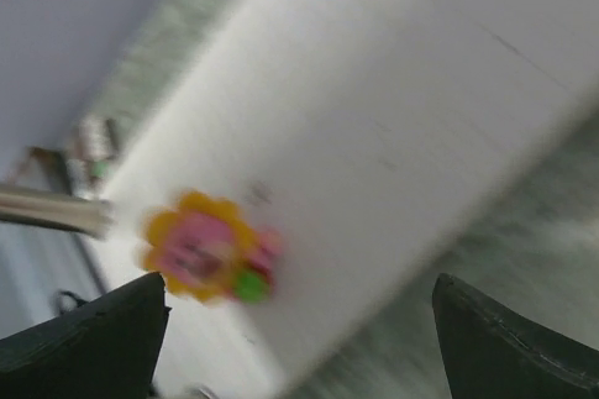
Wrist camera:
Counting only the direction the gripper points, the sunflower toy is ahead of the jaw tips by 5.5 centimetres.
The sunflower toy lies to the gripper's left.
